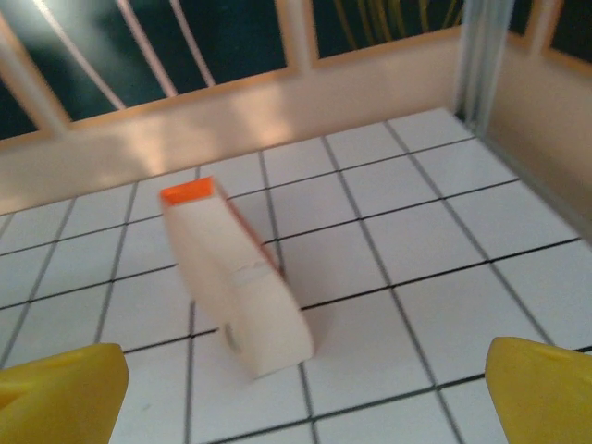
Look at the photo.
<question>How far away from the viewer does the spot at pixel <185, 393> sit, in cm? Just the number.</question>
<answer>31.3</answer>
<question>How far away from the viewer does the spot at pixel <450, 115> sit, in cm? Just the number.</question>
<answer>55.2</answer>
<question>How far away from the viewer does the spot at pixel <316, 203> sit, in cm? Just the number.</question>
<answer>46.1</answer>
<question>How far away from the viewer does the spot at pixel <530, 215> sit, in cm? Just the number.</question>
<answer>38.8</answer>
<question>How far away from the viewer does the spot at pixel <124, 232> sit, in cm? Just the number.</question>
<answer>48.5</answer>
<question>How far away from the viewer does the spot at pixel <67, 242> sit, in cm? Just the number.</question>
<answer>49.1</answer>
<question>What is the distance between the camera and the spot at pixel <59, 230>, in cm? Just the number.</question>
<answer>51.3</answer>
